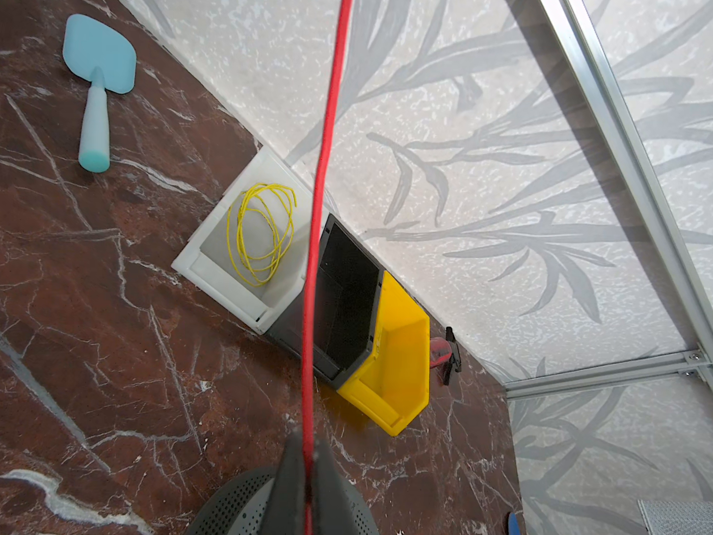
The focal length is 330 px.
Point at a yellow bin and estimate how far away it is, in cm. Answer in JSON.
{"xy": [400, 332], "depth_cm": 56.0}
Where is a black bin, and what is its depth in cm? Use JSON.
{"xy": [348, 271], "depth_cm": 51.5}
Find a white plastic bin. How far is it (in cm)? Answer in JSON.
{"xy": [256, 303], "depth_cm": 36.4}
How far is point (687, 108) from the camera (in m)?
0.419
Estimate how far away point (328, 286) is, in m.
0.519
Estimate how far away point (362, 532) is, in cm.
31.8
